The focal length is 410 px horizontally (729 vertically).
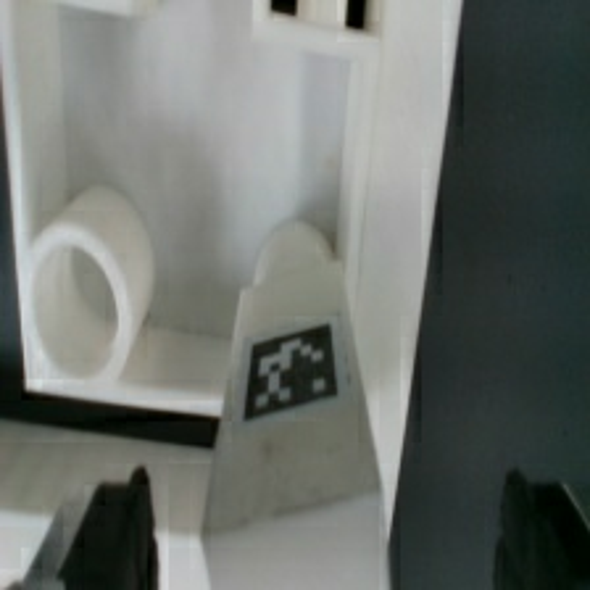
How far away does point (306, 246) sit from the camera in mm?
140

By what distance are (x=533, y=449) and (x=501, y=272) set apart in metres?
0.051

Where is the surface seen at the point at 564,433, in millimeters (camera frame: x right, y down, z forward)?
(113, 34, 177)

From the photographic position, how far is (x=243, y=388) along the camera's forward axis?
95 mm

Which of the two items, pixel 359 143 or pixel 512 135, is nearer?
pixel 359 143

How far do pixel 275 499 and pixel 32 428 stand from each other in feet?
0.450

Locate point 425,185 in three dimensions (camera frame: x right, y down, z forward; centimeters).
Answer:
(3.7, -1.7, 12.1)

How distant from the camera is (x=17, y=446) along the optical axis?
0.157 metres

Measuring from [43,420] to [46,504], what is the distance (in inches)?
1.06

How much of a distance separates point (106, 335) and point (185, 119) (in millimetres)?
51

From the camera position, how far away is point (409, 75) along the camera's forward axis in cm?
11.5

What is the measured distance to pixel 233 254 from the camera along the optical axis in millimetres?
152

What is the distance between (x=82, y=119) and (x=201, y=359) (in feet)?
0.198

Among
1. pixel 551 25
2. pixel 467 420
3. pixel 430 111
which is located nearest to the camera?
pixel 430 111

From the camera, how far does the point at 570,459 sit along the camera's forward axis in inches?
7.09

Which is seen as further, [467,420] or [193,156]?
[467,420]

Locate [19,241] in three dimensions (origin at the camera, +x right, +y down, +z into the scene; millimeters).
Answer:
(-82, -8, 123)

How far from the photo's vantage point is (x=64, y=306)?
0.141m

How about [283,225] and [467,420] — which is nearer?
[283,225]

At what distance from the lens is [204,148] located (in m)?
0.144

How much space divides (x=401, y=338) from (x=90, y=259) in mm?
109

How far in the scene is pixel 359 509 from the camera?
68 millimetres

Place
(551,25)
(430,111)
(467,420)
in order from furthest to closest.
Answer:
(467,420) > (551,25) > (430,111)
